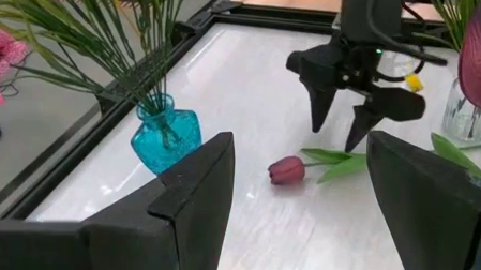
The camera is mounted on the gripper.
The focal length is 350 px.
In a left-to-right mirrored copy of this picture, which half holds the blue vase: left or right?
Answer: right
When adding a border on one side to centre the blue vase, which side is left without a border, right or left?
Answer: right
